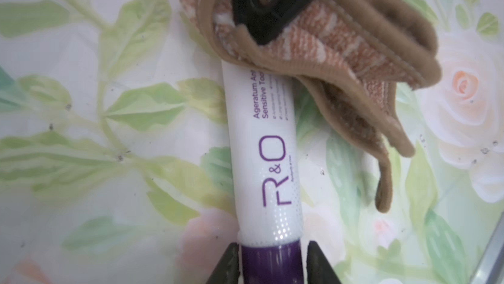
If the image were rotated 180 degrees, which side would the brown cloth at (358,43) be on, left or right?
left
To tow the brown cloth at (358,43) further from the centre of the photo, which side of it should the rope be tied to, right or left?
right
